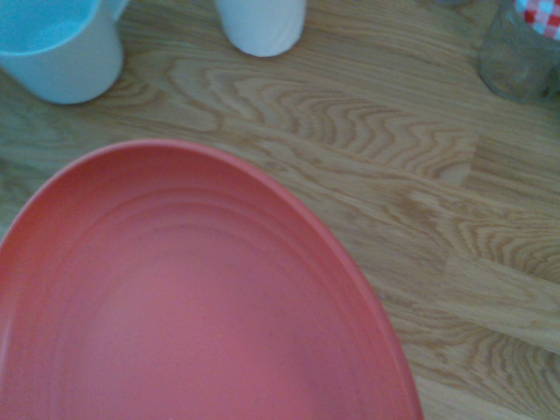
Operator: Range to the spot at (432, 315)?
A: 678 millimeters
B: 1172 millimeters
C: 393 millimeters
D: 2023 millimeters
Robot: C
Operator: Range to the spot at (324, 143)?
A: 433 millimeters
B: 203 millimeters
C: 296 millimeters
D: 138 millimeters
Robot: A
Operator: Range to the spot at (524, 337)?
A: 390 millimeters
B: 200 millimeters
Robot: A
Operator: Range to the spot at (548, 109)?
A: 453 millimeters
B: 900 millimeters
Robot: A
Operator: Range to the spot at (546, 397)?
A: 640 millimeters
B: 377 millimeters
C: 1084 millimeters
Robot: B
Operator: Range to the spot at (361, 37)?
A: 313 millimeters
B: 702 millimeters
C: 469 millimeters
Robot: C
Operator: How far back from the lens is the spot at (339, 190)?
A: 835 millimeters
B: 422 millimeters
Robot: B
